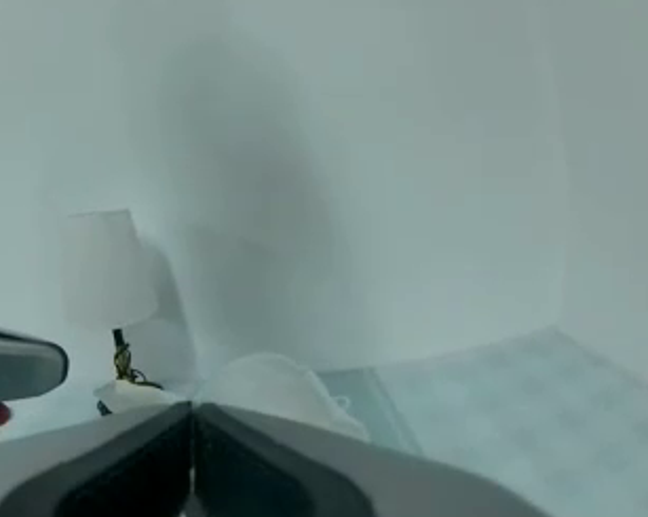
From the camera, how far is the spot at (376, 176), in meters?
0.590 m
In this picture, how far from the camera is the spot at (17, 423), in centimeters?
38.8 cm
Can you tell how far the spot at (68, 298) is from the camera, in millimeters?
365 mm
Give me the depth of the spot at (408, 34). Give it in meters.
0.548 m
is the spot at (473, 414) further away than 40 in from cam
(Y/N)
N
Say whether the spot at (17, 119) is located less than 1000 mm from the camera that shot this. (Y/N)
Y
